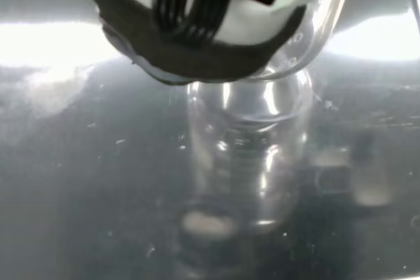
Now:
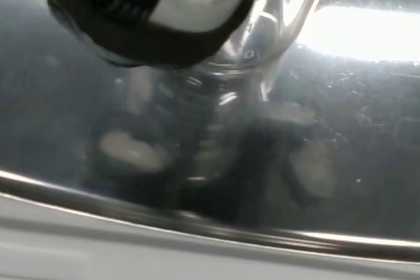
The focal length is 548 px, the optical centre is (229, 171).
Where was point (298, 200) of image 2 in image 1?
[228, 264]
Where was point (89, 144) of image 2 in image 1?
[32, 248]
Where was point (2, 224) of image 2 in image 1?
out of view
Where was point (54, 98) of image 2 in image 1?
out of view
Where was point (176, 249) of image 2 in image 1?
out of view
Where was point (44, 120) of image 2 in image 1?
out of view
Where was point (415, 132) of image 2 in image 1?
[338, 177]
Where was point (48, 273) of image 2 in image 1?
out of view
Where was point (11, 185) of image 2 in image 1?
out of view
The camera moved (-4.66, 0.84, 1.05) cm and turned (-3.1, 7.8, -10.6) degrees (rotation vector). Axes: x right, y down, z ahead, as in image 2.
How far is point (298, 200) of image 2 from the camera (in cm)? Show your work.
Match in image 1: (228, 264)
Lens distortion: small
Corrected for the turn = (228, 264) rotated by (3.1, -7.8, 10.6) degrees = (139, 226)
Parallax in x = 139 − 298 = -159 px
Pixels from centre = 139 − 229 = -90 px
Depth = (focal length × move right − pixels from centre × move ahead) ÷ parallax = (548 × (-4.66) − (-90) × 1.05) ÷ (-159) = (-2553.68 − (-94.5)) ÷ (-159) = -2459.18 ÷ (-159) = 15.5 cm
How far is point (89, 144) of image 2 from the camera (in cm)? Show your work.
Match in image 1: (32, 248)
Lens distortion: small
Corrected for the turn = (32, 248) rotated by (3.1, -7.8, 10.6) degrees = (-65, 175)
Parallax in x = -65 − 89 = -154 px
Pixels from centre = -65 − 229 = -294 px
Depth = (focal length × move right − pixels from centre × move ahead) ÷ parallax = (548 × (-4.66) − (-294) × 1.05) ÷ (-154) = (-2553.68 − (-308.7)) ÷ (-154) = -2244.98 ÷ (-154) = 14.6 cm
